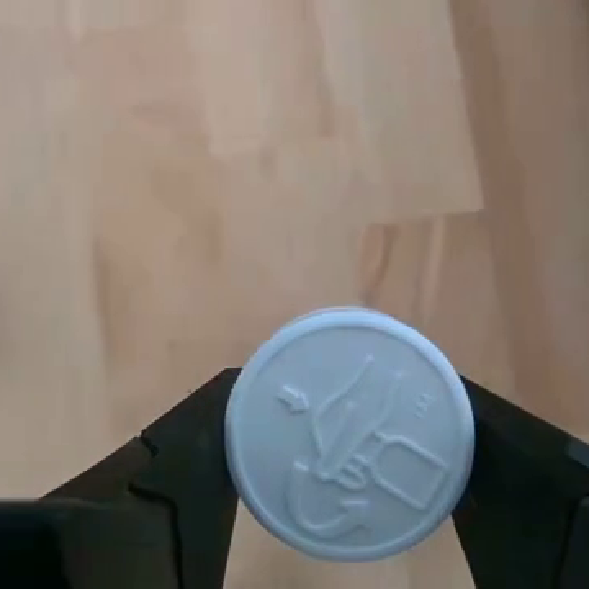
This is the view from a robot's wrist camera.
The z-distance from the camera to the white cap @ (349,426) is 3 inches.
